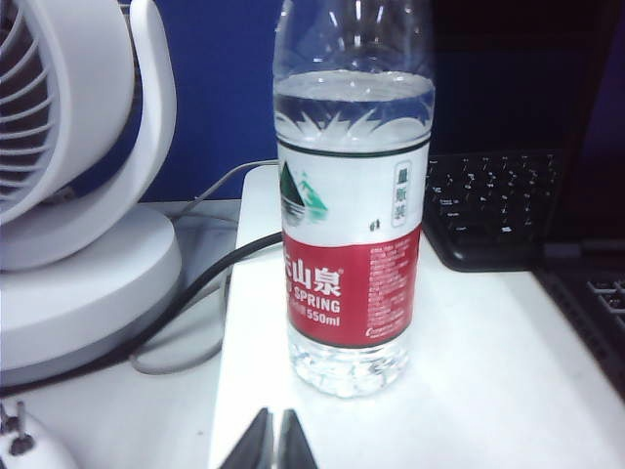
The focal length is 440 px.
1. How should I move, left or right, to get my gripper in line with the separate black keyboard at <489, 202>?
Should be right.
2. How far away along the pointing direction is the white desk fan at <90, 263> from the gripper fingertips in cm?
Around 20.8 cm to go.
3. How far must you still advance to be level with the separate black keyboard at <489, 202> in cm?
About 25.5 cm, forward only.
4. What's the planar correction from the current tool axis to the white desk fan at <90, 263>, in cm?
Aligning the claw with the white desk fan at <90, 263> in the gripper's frame takes 16.0 cm to the left and 9.5 cm down.
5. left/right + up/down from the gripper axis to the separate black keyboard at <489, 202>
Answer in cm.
In the end effector's frame, pointing the fingers straight at the separate black keyboard at <489, 202> calls for a shift of 14.0 cm to the right and 6.7 cm down.
